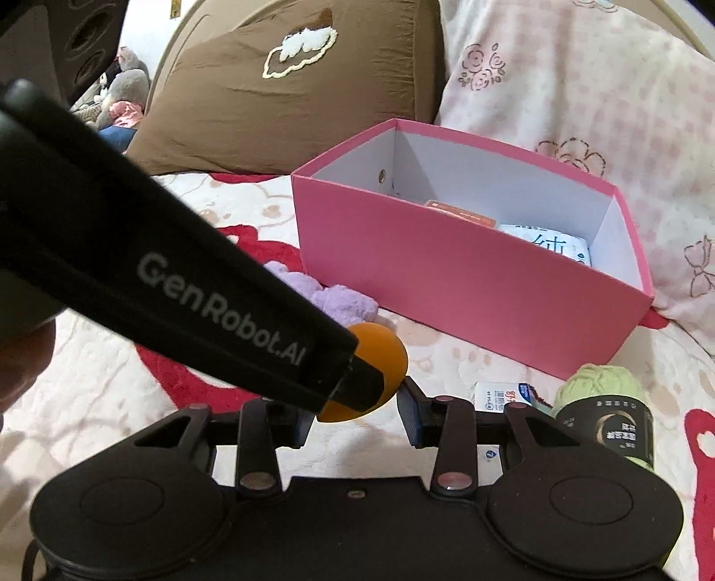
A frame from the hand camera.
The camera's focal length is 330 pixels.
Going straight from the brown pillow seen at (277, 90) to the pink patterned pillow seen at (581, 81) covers 42.2 cm.
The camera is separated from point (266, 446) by 7.1 cm.
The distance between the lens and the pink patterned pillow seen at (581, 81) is 25.0 cm.
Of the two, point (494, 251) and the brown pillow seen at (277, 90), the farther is the brown pillow seen at (277, 90).
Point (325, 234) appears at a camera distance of 26.6 cm.
